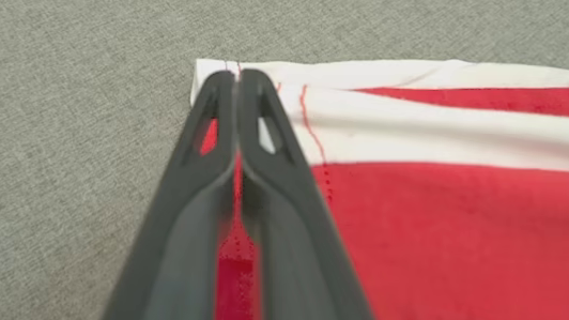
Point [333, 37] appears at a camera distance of 8.9 inches.
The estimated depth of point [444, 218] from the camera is 7.5 inches.
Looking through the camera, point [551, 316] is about 7.3 inches away.
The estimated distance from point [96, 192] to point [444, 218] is 4.6 inches.
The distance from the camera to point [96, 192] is 6.9 inches.
